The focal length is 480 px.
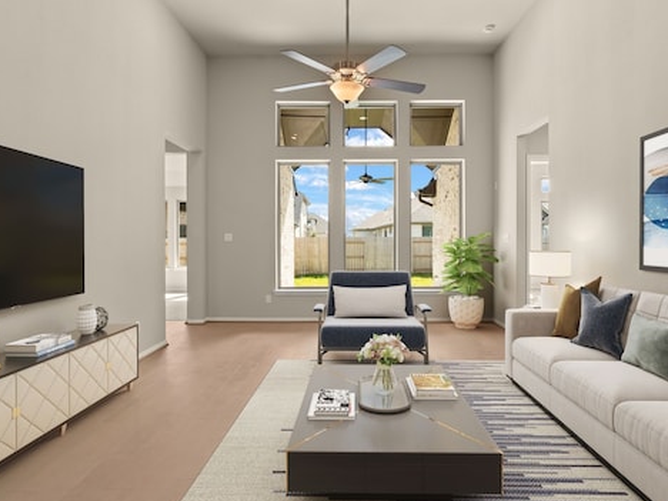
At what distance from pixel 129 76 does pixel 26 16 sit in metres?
1.51

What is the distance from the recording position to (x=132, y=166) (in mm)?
4903

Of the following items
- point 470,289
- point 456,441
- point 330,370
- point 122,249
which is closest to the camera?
point 456,441

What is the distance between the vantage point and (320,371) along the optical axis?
344cm

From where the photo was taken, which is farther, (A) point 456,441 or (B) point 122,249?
(B) point 122,249

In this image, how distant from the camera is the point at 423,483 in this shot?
2.13m

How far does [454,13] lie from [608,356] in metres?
4.49

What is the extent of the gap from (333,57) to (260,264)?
3288 millimetres

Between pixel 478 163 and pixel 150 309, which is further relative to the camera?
pixel 478 163

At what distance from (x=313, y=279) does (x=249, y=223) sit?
4.30 ft

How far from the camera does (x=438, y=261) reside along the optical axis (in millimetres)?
7524

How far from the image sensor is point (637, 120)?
142 inches

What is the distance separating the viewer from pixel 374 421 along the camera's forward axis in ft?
8.17

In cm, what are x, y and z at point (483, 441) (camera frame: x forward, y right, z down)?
(221, 68, 87)

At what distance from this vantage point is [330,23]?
6.17 metres

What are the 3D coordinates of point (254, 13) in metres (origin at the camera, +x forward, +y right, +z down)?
(5.90, -0.98, -2.93)

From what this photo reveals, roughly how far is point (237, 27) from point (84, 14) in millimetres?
2622

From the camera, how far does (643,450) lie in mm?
2200

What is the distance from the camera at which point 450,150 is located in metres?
7.30

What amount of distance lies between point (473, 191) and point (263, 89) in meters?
3.54

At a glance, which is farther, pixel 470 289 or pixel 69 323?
pixel 470 289

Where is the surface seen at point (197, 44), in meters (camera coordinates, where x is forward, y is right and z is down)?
(6.84, -1.93, -2.93)

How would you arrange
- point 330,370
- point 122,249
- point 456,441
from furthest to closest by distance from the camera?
point 122,249 → point 330,370 → point 456,441
